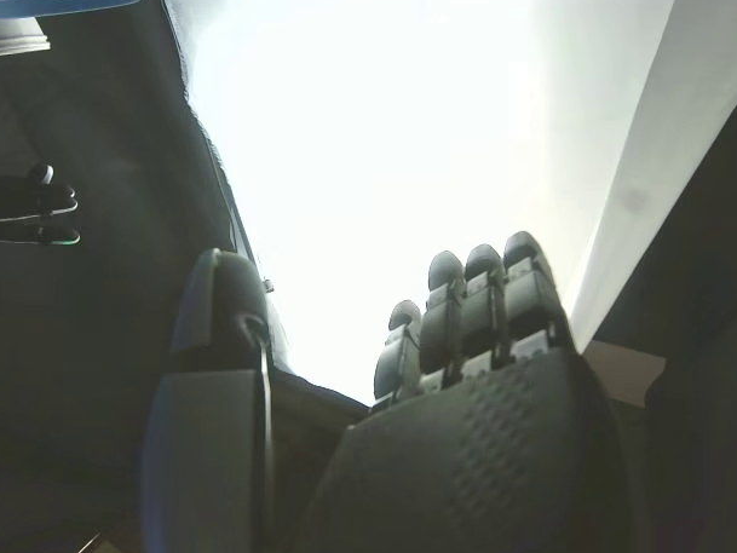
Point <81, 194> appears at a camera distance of 64.2 cm.
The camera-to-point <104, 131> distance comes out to 63.3 cm.
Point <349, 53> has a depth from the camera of 39.2 cm.
